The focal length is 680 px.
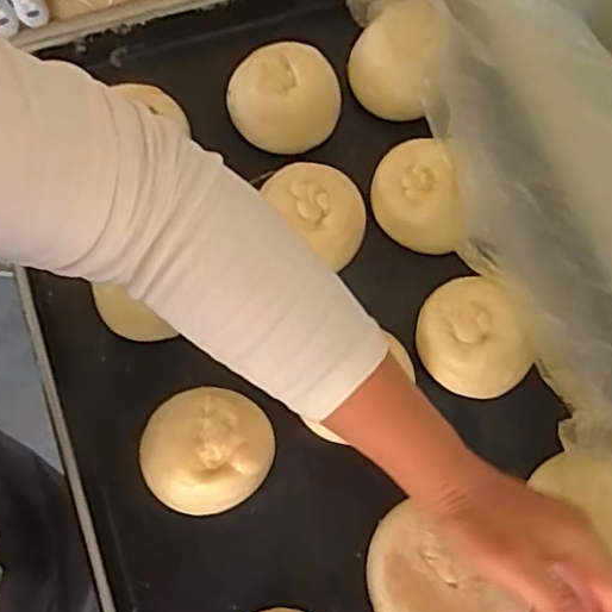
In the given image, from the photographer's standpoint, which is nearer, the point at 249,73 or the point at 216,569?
the point at 216,569

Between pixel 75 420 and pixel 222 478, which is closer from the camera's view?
pixel 222 478

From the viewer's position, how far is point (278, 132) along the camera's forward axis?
522mm

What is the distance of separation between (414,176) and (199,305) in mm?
211

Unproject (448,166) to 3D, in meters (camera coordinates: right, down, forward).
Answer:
(0.098, -0.095, 0.477)

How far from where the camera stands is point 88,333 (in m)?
0.507

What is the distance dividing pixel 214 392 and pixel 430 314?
15.3cm

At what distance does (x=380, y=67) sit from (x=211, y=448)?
308mm

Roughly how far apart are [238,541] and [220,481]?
8.2 centimetres

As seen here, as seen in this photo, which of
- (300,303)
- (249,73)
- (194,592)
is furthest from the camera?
(249,73)

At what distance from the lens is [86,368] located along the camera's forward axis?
0.503m

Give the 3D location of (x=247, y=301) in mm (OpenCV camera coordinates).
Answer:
(-29, -1, 343)

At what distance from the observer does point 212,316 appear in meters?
0.349

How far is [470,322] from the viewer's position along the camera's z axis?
447 millimetres

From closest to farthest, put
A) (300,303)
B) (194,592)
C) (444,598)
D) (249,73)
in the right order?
(300,303), (444,598), (194,592), (249,73)

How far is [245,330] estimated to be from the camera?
34.7 cm

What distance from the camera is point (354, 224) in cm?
49.4

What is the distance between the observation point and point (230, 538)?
0.468 m

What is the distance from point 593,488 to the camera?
39.8cm

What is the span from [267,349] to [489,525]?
14.0 centimetres

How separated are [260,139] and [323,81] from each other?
63 mm

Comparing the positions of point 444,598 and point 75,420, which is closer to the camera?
point 444,598

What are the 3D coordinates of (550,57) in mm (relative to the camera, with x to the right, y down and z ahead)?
(167, -167, 477)
